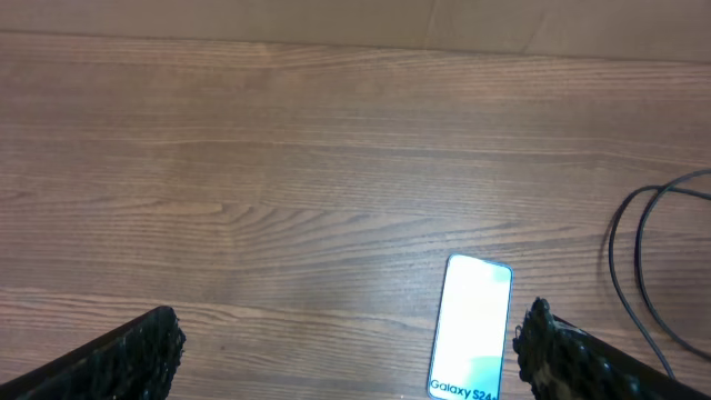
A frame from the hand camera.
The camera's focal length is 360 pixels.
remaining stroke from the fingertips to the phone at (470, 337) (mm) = 223
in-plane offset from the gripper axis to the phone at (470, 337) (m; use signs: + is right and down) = 0.13, 0.24
